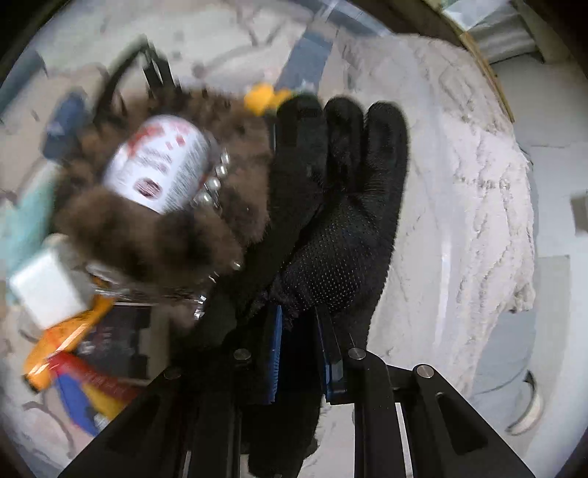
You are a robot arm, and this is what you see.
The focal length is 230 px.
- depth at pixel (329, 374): 7.0 centimetres
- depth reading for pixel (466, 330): 19.4 centimetres
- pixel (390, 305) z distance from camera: 18.4 centimetres
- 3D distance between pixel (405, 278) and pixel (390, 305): 2.7 centimetres
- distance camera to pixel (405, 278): 18.4 centimetres
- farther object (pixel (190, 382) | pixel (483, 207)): pixel (483, 207)
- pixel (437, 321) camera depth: 18.4 centimetres
